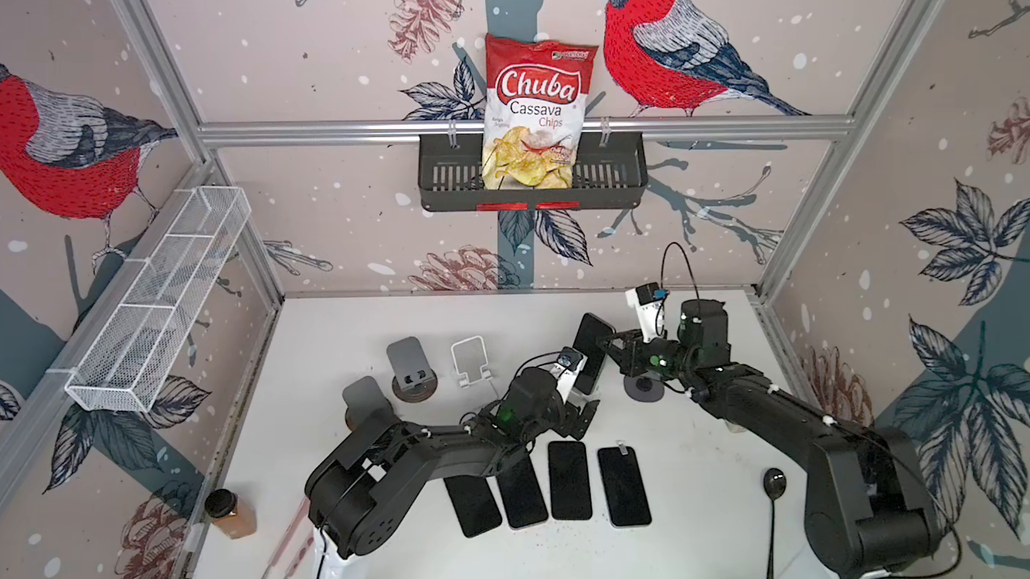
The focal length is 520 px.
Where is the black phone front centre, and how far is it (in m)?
(620, 473), 0.976 m
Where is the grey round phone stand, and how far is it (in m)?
(647, 392), 1.058 m
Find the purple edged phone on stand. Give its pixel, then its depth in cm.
(523, 503), 90.2 cm
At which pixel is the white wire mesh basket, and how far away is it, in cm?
(122, 362), 71.5 cm
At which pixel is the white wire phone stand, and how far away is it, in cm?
(470, 357), 99.7 cm
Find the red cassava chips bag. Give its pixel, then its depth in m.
(530, 141), 0.880 m
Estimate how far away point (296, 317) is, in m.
1.229
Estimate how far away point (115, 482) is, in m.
0.771
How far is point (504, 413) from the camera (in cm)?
75.9
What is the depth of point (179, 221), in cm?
85.6
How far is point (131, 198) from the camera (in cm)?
81.2
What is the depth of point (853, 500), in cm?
47.5
